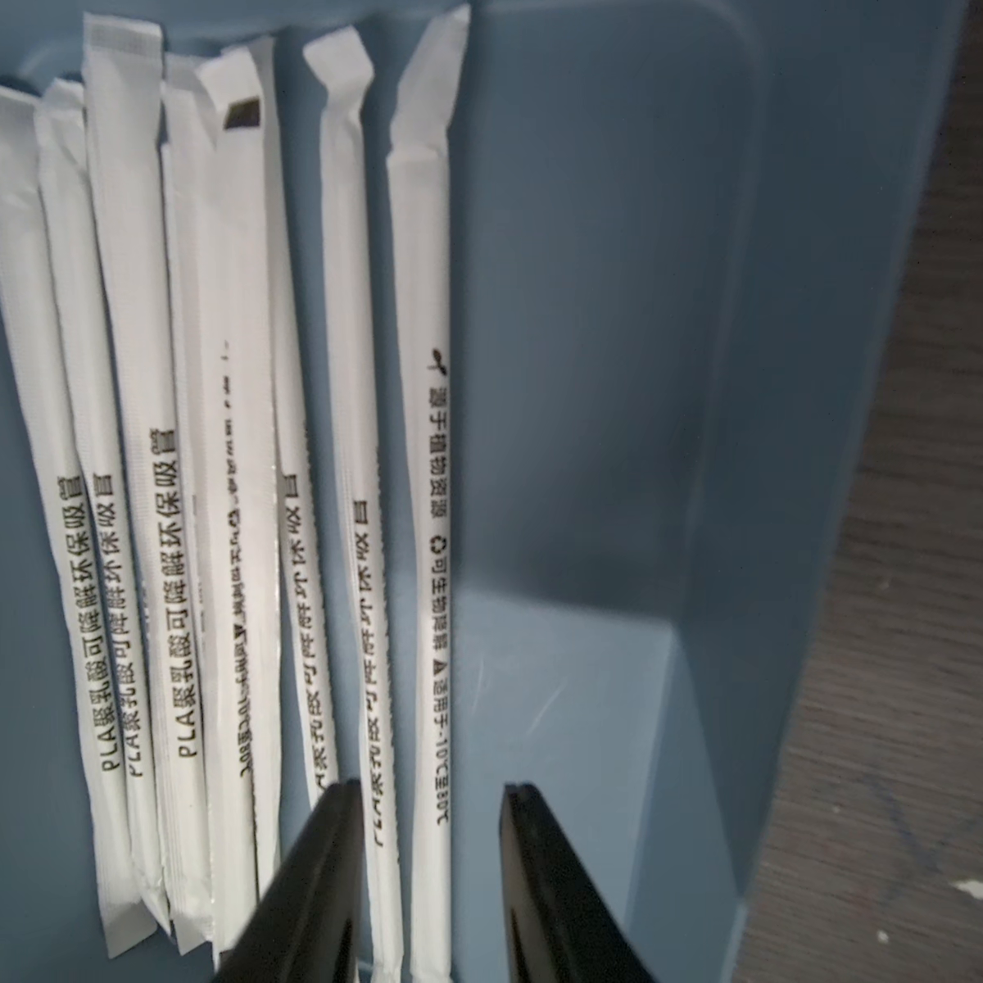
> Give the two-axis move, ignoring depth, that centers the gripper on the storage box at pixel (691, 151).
Right: 42 mm, then up: 95 mm
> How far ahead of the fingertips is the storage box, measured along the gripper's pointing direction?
48 mm
